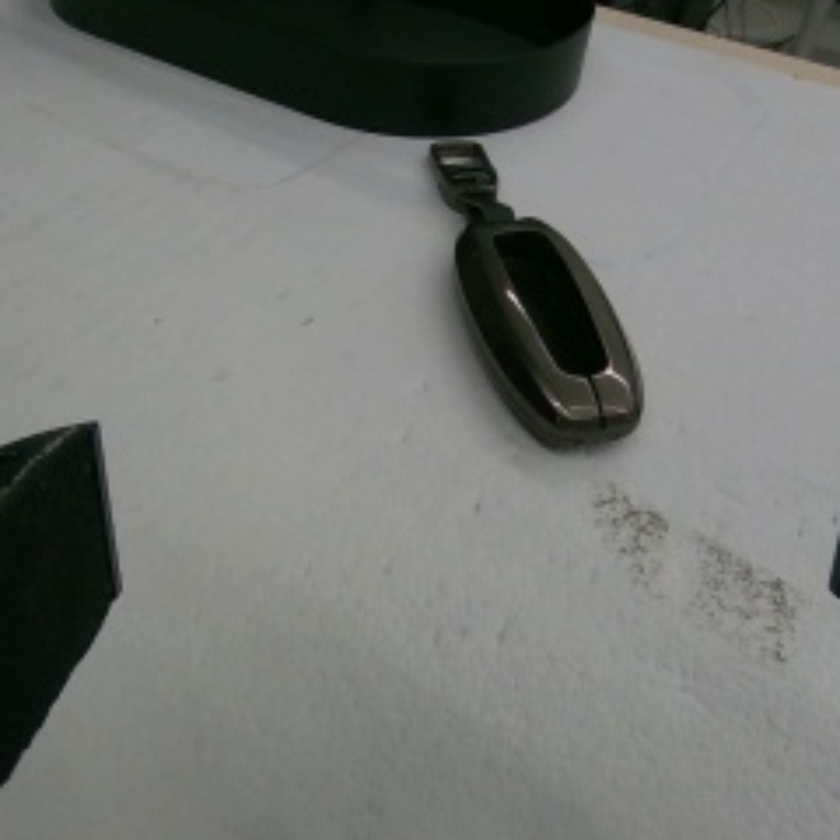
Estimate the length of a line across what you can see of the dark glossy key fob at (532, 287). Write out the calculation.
Physical size ~ 3.7 cm
Endpoints: (471, 319), (583, 262)
Size in pixels = sqrt((583 - 471)**2 + (319 - 262)**2) = 126 px
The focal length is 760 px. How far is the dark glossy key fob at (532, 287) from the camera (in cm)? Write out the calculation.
Depth = focal length * physical size / size in pixels = 760 * 3.7 / 126 = 22.3 cm
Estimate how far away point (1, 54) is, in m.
0.35
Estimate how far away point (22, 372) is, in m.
0.21
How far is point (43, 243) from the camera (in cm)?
24.8
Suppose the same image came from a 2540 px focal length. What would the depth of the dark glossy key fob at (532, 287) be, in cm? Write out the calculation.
Depth = focal length * physical size / size in pixels = 2540 * 3.7 / 126 = 74.6 cm
